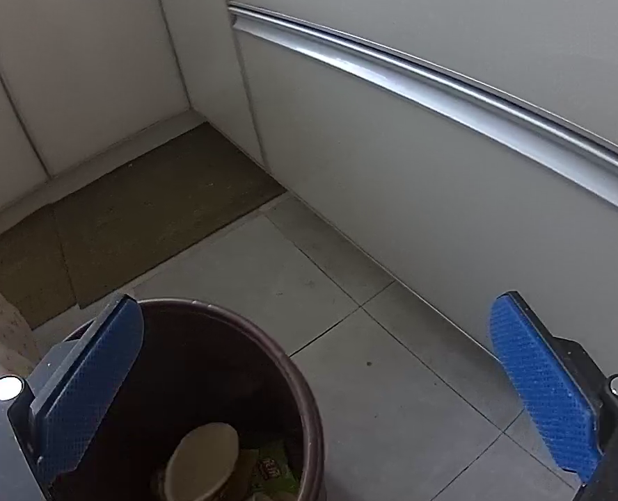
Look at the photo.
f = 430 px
Along the optical axis, what's the offset from point (268, 29) to point (361, 342)? -> 0.133 m
Point (26, 39) is how far from the camera? -> 0.678 m
Camera-to-point (514, 117) range? -> 0.261 m
What's the range from the camera to point (309, 192)? -> 0.671 m
how far apart point (26, 39) and point (184, 36) -> 0.358 m
How far is it from point (551, 89) over to point (514, 117)? -> 0.038 m
